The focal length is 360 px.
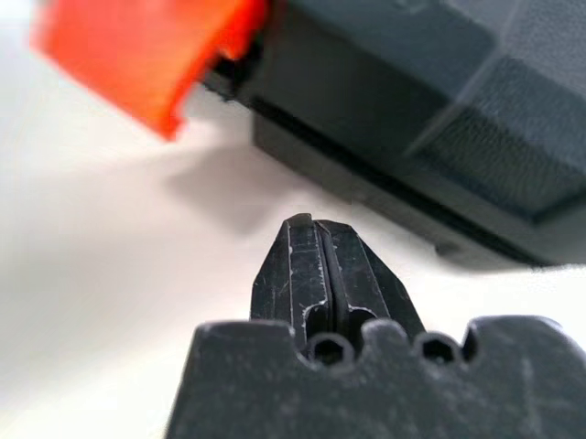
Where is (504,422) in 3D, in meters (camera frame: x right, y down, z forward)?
(0.024, 0.023, 0.041)

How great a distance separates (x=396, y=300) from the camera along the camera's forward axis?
65 mm

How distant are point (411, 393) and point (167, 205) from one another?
9.2 cm

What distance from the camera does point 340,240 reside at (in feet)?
0.260

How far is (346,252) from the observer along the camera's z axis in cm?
7.5

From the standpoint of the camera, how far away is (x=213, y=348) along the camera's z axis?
5.0cm

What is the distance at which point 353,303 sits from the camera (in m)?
0.063

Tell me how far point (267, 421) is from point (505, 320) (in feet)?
0.122

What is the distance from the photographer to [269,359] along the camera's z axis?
0.158ft

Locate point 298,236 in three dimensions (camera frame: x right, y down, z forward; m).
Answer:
(0.002, 0.004, 0.081)

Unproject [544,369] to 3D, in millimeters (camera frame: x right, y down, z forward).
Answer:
(32, 19, 46)

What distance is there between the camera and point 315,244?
0.255 feet

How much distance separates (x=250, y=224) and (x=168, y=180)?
0.030 meters

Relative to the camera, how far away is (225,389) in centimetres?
4.5

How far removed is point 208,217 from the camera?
11.6cm

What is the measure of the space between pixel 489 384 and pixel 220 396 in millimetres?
33

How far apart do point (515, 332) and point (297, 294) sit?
3.3cm
